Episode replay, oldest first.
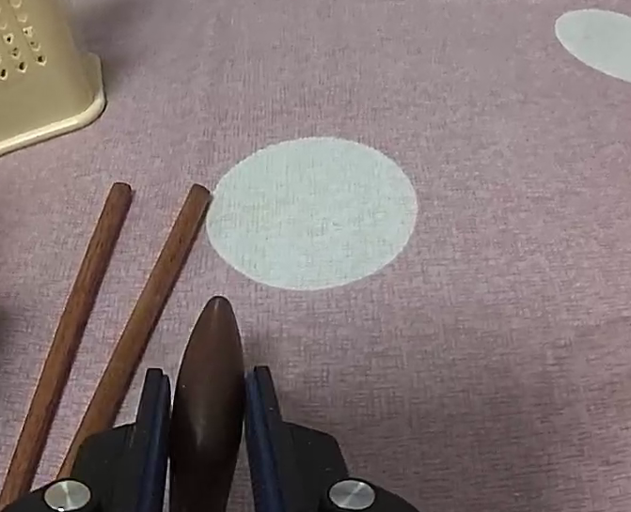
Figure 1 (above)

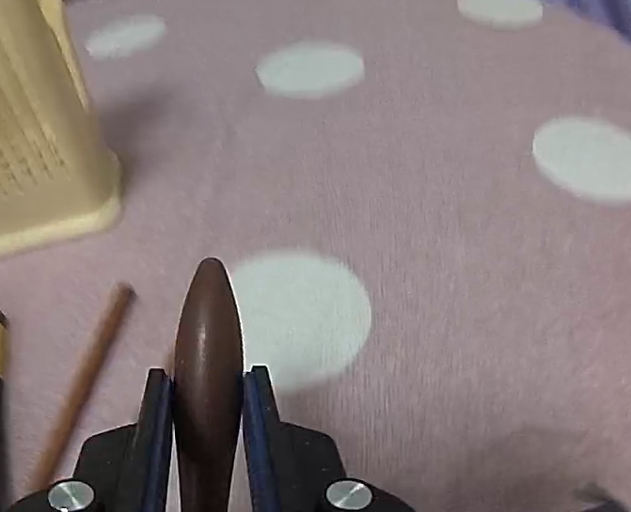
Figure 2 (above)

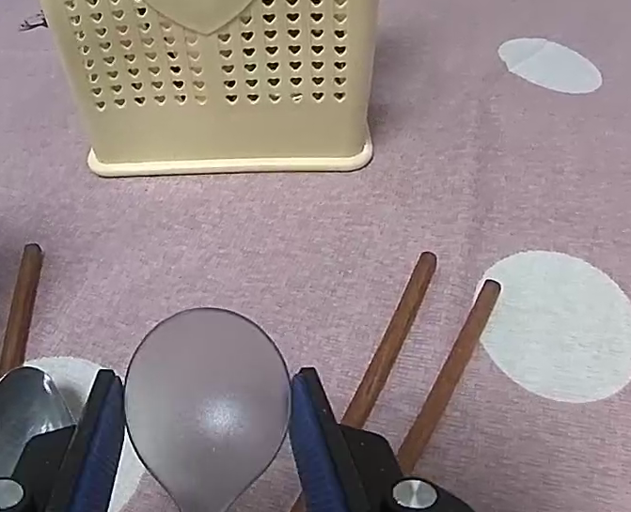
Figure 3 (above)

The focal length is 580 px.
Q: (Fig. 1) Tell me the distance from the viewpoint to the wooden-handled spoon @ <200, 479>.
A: 11.1 cm from the camera.
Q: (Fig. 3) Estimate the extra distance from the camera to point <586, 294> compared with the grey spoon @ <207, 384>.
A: Depth difference is 9.2 cm.
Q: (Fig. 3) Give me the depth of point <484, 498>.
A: Point <484, 498> sits about 15.8 cm away.
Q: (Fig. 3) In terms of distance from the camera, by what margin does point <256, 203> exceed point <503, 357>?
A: 5.0 cm farther.
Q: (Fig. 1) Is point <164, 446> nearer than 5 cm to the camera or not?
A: No
